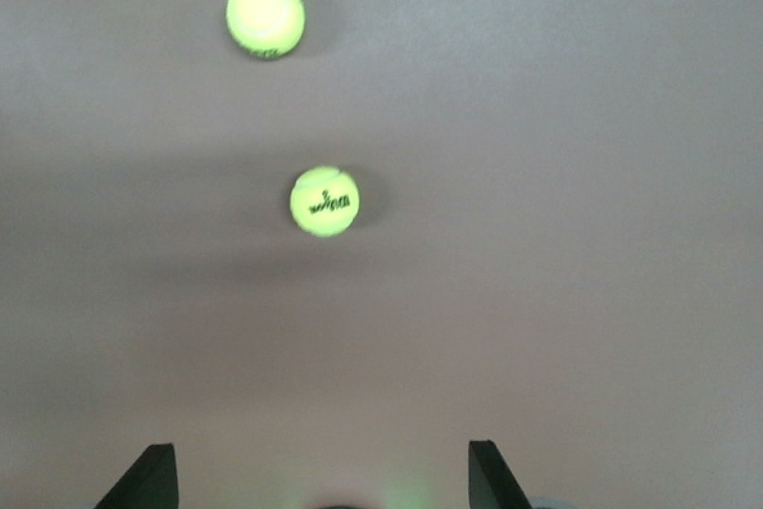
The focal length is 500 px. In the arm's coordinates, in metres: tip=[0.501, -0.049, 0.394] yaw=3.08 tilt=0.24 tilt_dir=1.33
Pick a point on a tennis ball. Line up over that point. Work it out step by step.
Tennis ball: pixel (266, 8)
Spot straight below the gripper: (356, 209)
Error right in the picture ≈ -0.076 m
Error up in the picture ≈ 0.178 m
Picture right, in the arm's axes = (cos(yaw), sin(yaw)) = (cos(3.08), sin(3.08)) = (-0.998, 0.062)
Picture up, in the arm's axes = (-sin(yaw), cos(yaw)) = (-0.062, -0.998)
Move = error right × picture right + error up × picture up = -0.076 × (-0.998, 0.062) + 0.178 × (-0.062, -0.998) = (0.065, -0.182) m
Target = tip + move = (0.501, -0.049) + (0.065, -0.182) = (0.566, -0.231) m
Distance to move = √(0.065² + (-0.182)²) = 0.193 m
Lined up before the move (within 0.02 m)? 0.193 ≥ 0.02, so no
